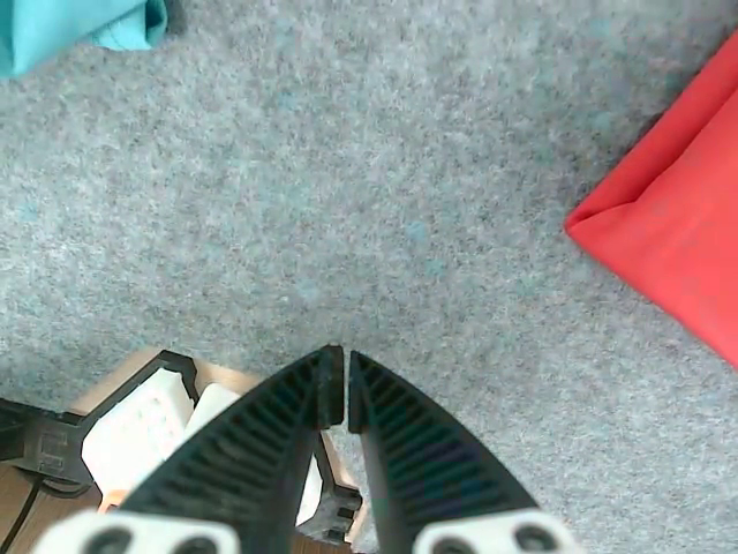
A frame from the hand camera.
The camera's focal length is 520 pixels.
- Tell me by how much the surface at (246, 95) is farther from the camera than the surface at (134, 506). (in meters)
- About 0.106 m
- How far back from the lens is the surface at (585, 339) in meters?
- About 0.225 m
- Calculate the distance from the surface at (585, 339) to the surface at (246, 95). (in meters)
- About 0.168 m
